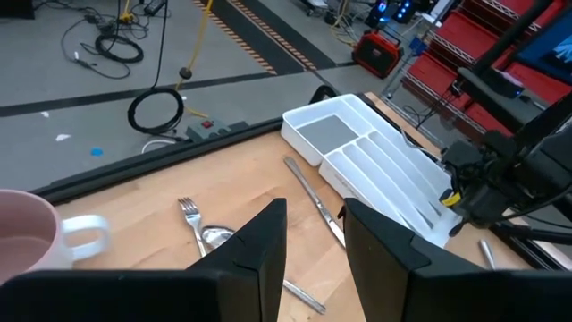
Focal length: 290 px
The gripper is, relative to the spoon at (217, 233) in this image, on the right.
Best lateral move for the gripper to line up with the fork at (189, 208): left.
